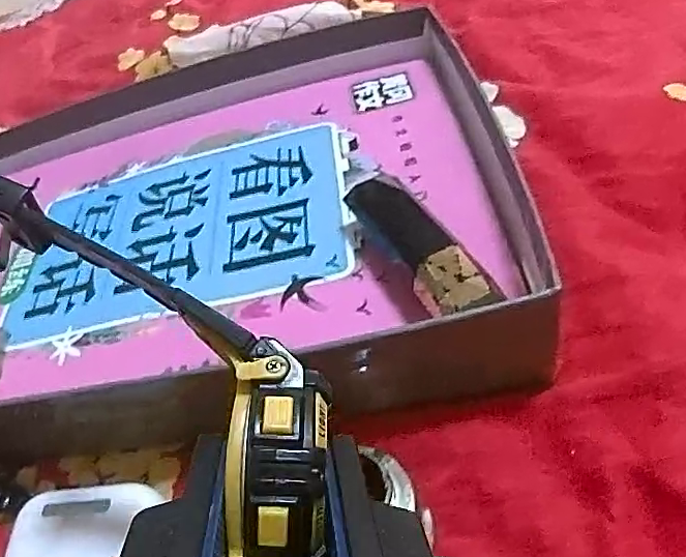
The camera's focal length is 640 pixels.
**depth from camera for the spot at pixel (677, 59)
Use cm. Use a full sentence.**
The spot at pixel (677, 59) is at a depth of 30.8 centimeters.

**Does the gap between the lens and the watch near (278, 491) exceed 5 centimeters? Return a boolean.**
true

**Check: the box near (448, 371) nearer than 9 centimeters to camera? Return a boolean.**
false

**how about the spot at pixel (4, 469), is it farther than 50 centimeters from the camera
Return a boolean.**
false

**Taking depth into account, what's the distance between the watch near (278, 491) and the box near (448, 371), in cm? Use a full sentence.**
Between the watch near (278, 491) and the box near (448, 371), the distance is 9.7 centimeters.

